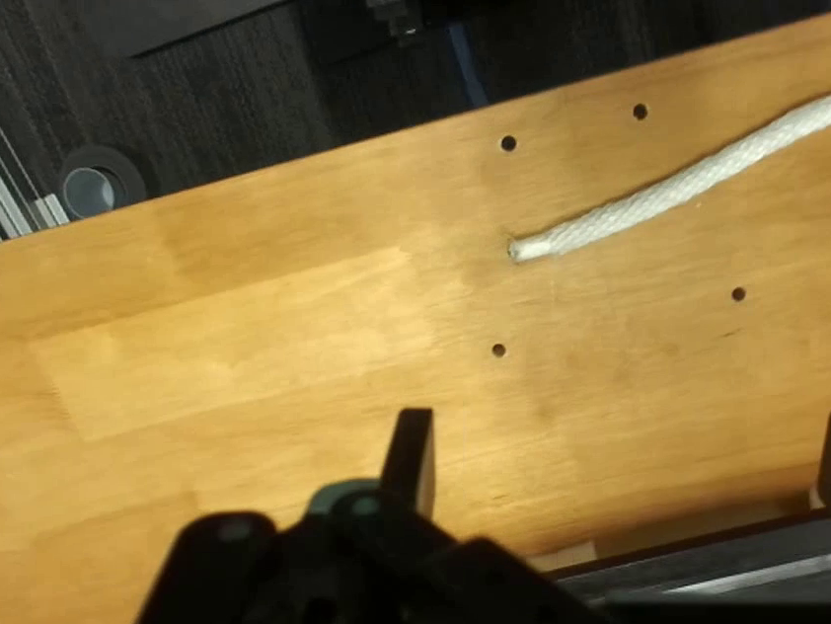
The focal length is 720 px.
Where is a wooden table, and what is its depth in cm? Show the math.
Pixel: (258, 365)
Endpoints: (450, 118), (564, 547)
Size in pixels = √((564 − 450)² + (547 − 118)²) = 444 px
Actual size ≈ 30.9 cm
Distance = focal length × actual size ÷ size in pixels = 720 × 30.9 ÷ 444 = 50.1 cm
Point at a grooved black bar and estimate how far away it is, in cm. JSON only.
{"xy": [720, 556], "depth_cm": 46.8}
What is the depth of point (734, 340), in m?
0.479
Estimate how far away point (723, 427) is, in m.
0.499
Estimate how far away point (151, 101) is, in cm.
116.4
